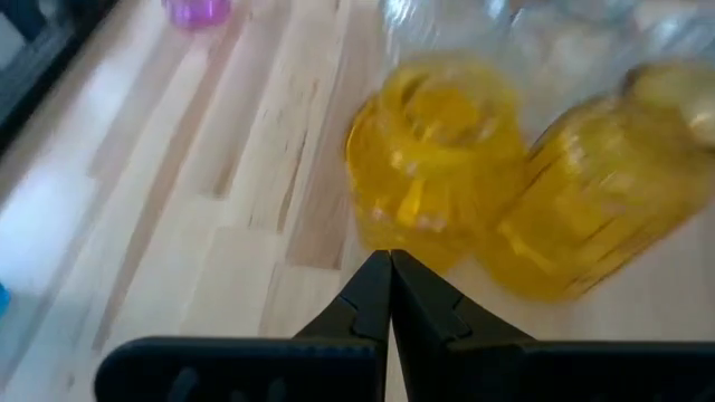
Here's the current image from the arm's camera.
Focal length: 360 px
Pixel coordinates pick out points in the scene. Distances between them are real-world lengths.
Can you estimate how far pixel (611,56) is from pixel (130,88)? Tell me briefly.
roughly 35.7 centimeters
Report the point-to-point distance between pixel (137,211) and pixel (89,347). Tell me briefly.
It comes to 9.3 centimeters.
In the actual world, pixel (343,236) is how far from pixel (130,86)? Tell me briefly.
Around 24.2 centimeters, point to point.
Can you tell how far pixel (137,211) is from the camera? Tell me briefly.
The camera is 26.1 centimeters from pixel (137,211).
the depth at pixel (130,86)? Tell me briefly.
Its depth is about 32.0 centimeters.
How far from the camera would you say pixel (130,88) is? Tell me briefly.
31.9 centimeters, roughly.
